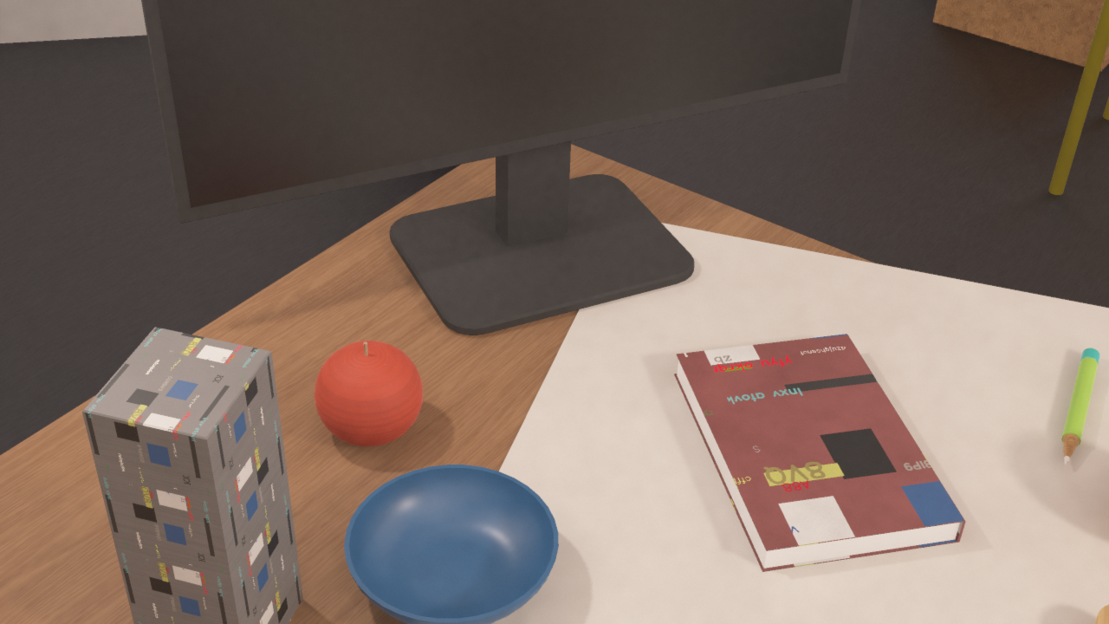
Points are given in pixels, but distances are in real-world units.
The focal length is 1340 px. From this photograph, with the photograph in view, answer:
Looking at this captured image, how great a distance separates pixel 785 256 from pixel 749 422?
0.790 ft

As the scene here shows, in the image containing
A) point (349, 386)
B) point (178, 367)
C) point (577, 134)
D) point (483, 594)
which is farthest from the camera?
point (577, 134)

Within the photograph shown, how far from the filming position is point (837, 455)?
90.8 centimetres

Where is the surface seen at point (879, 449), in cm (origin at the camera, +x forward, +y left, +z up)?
(91.4, -22.1, -9.3)

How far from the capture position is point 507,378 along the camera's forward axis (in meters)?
0.997

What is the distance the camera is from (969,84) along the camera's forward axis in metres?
3.052

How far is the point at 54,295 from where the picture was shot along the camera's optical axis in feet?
7.633

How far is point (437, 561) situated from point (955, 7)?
9.094 feet

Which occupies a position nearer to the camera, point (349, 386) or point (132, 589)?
point (132, 589)

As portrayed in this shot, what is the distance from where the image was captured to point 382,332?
1037 mm

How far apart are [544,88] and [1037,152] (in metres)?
2.065

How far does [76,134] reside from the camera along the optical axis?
2763 mm

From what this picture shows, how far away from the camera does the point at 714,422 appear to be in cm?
93.1

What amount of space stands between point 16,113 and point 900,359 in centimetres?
232.1

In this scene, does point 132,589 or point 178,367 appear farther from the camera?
point 132,589

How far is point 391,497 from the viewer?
0.859 meters

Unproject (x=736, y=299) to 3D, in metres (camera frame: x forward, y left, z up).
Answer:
(1.081, -0.147, 0.010)
